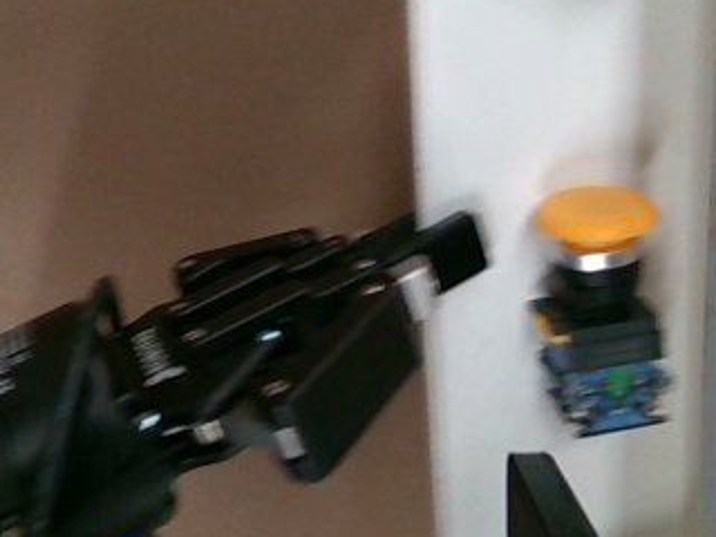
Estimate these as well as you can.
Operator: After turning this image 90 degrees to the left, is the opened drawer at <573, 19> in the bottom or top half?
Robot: top
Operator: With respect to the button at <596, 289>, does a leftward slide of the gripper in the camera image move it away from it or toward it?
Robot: away from it
